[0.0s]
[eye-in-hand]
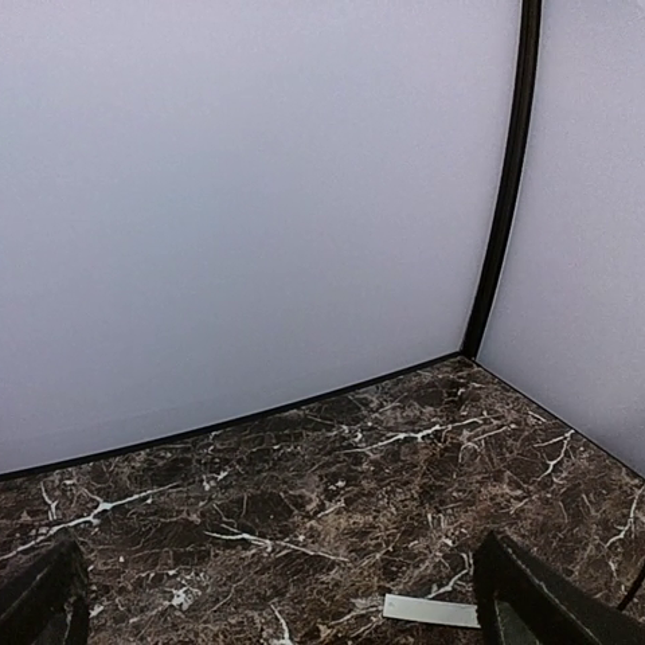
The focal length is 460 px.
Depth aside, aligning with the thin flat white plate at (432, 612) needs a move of 167 mm to the right and 360 mm down.
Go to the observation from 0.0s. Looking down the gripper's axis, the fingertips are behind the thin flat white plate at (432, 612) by 186 mm.
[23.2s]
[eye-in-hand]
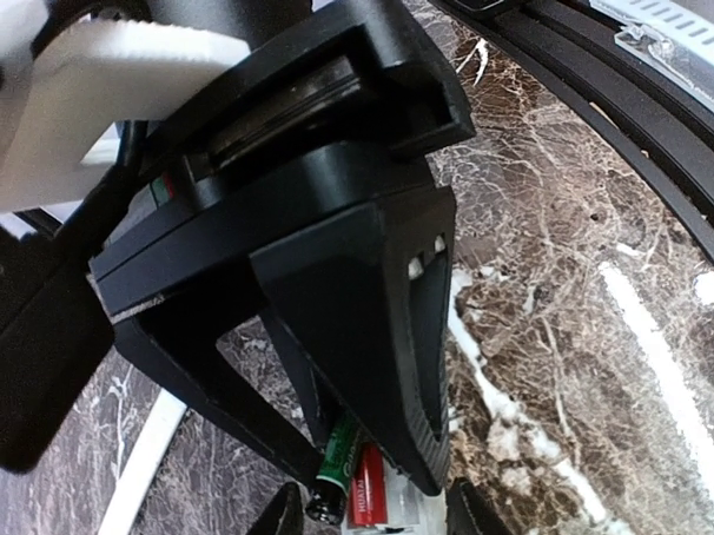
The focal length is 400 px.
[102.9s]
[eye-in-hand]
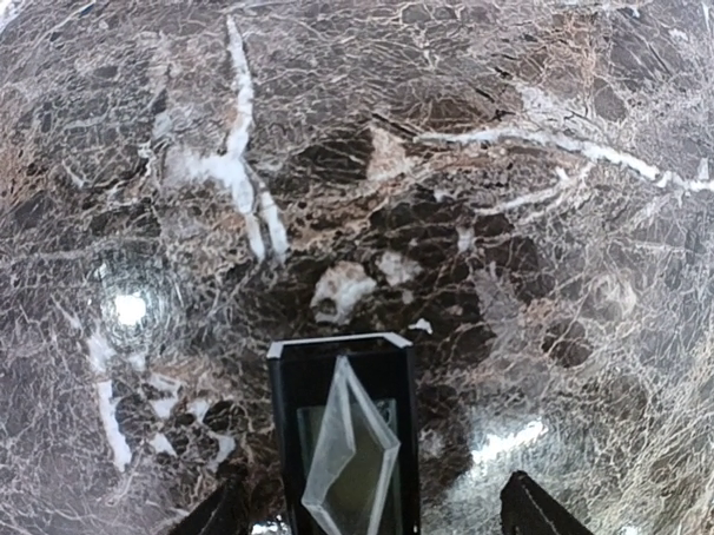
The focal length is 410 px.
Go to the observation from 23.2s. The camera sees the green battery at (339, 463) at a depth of 101 mm.
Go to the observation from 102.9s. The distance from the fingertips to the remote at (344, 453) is 20 mm.
